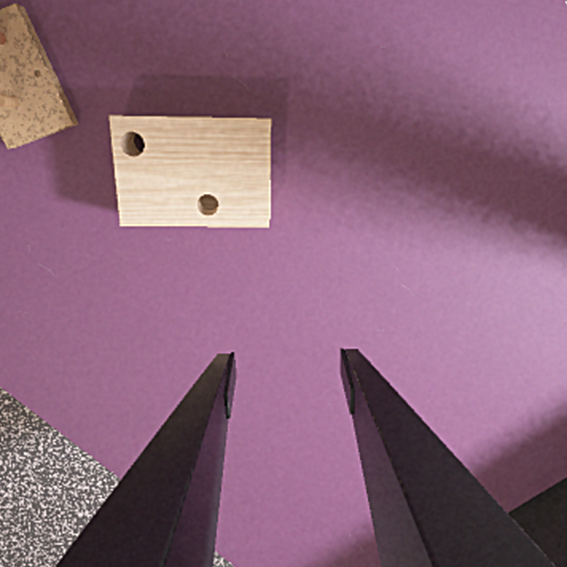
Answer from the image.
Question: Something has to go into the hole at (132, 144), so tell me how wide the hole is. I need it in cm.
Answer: 1.7

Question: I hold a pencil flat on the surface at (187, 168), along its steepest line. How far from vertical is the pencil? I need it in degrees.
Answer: 90

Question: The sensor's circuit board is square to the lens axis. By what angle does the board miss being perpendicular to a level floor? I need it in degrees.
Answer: 69

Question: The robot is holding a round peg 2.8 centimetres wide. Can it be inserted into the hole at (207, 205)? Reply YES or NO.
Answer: NO

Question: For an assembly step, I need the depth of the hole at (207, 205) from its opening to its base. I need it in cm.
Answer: 2.1

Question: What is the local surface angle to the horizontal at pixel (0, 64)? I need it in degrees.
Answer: 0

